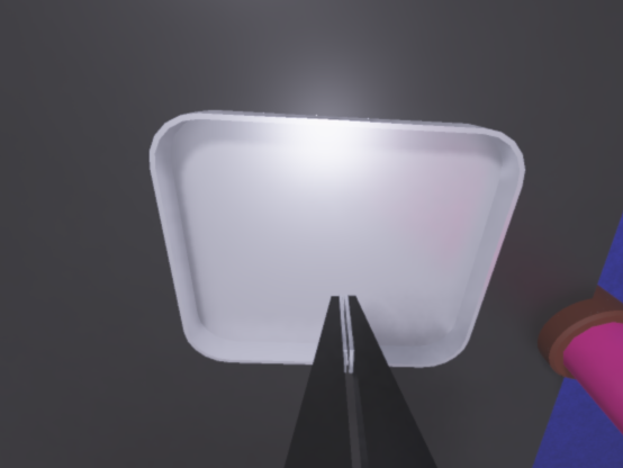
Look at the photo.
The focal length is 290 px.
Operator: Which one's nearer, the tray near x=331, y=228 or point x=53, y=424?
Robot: the tray near x=331, y=228
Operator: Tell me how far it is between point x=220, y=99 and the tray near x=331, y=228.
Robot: 123 mm
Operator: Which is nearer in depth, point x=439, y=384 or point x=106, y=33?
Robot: point x=106, y=33
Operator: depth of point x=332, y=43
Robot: 178 mm
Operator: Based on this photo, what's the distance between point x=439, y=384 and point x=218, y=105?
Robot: 348 mm
